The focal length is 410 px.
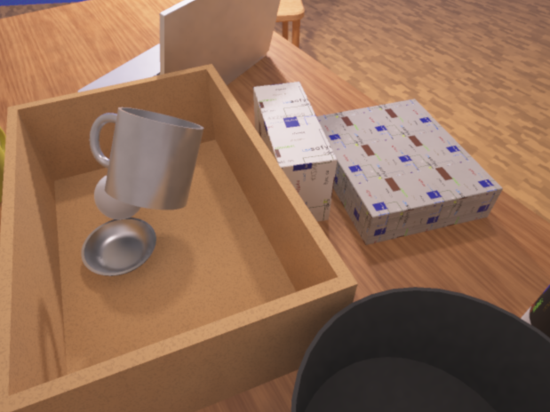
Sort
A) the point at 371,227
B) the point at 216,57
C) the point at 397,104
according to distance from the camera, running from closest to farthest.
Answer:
1. the point at 371,227
2. the point at 397,104
3. the point at 216,57

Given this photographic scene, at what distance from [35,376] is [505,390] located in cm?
37.3

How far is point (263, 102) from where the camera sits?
53.2 centimetres

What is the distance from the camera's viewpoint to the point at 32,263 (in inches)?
14.87

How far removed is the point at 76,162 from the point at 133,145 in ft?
0.75

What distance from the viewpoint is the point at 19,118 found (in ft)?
1.59

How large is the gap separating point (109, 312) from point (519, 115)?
1893 millimetres

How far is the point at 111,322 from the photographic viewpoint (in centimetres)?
42.1

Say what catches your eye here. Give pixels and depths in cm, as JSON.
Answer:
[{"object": "mug", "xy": [148, 157], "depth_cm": 38.9}, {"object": "box", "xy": [403, 172], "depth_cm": 51.1}, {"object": "bowl", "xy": [118, 246], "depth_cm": 48.5}]

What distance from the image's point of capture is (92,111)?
525mm

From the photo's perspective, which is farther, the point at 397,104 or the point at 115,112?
the point at 397,104

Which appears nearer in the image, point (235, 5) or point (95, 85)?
point (235, 5)

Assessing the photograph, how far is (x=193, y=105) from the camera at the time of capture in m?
0.58

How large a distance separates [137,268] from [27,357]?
0.559 feet

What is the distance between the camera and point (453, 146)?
1.794ft

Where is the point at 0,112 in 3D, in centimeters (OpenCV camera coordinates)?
(-47.6, -16.2, 69.5)

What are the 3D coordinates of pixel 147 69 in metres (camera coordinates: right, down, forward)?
(-0.240, -0.257, 0.771)

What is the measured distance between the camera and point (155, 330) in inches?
16.35
